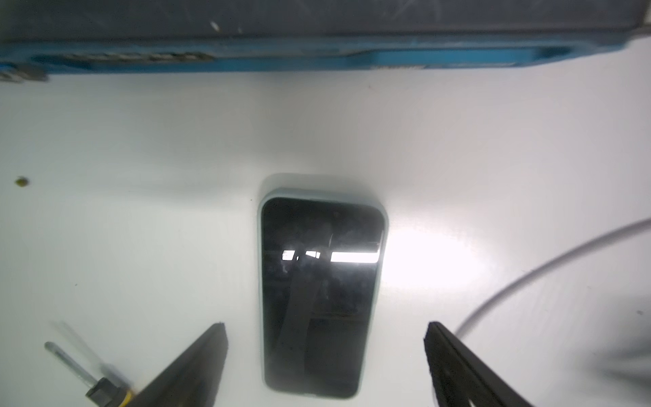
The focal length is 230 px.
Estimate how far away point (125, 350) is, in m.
0.179
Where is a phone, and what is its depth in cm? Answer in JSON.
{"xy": [322, 232], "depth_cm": 13.2}
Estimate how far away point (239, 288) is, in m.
0.157
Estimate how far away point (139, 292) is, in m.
0.161
